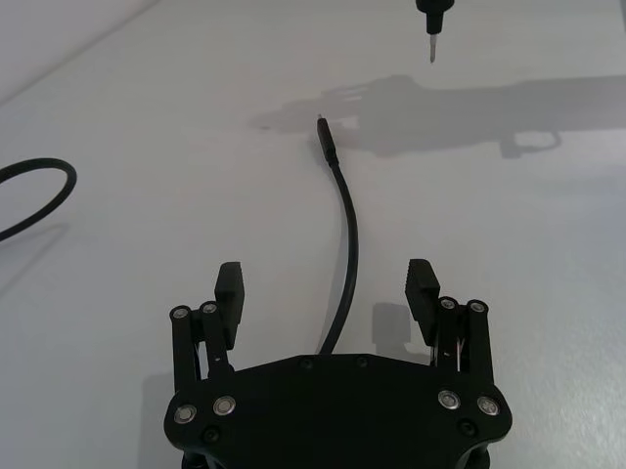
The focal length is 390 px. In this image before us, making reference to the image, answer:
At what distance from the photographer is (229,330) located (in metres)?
0.150

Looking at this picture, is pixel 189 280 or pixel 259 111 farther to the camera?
pixel 259 111

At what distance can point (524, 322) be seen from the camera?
0.190m

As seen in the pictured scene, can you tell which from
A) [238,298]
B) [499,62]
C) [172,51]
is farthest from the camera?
[172,51]

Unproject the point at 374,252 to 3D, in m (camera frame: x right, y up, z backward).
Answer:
(0.037, -0.010, -0.231)

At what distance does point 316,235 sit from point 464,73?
22.2 cm

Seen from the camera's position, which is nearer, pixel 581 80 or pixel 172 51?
pixel 581 80

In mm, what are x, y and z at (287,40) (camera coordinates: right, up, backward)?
(-29, 228, -447)

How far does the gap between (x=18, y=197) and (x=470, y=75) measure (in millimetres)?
397

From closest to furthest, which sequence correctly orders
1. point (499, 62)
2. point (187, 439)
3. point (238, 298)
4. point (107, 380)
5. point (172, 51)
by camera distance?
point (187, 439) < point (238, 298) < point (107, 380) < point (499, 62) < point (172, 51)

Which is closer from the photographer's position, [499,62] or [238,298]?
[238,298]

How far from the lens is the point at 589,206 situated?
0.230 m

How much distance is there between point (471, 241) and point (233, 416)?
17.4 cm

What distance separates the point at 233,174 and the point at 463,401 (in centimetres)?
23.8

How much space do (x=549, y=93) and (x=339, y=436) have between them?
32.9 centimetres

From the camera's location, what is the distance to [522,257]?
8.42 inches

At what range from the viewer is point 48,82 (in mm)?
444

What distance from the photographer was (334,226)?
250 mm

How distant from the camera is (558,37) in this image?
0.368m

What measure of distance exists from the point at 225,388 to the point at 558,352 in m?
0.158

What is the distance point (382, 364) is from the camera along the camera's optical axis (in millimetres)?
115

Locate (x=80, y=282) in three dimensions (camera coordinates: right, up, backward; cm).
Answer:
(-15.3, -3.1, -25.2)

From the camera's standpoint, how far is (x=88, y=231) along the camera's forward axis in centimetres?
28.0
